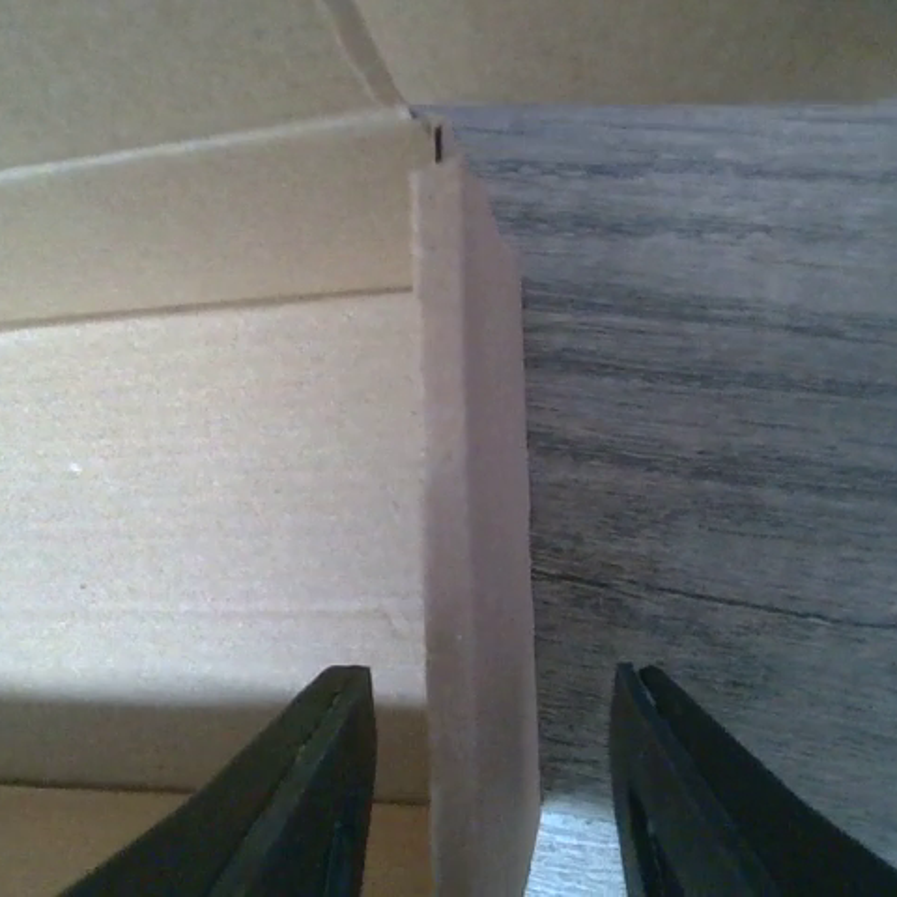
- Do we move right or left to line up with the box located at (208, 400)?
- left
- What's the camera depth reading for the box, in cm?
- ~13.6 cm
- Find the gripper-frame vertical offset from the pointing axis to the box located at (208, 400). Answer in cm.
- 2.2 cm up
